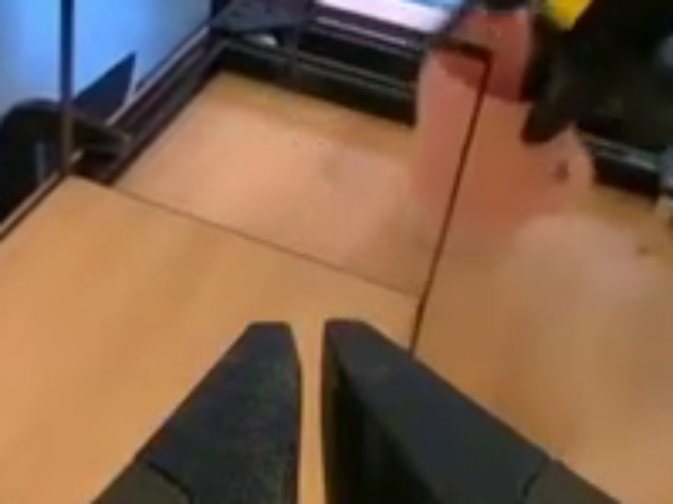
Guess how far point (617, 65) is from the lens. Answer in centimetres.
approximately 47.5cm
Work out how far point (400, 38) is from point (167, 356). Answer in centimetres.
approximately 39.3cm
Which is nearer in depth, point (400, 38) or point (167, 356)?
point (167, 356)
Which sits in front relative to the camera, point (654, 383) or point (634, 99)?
point (634, 99)
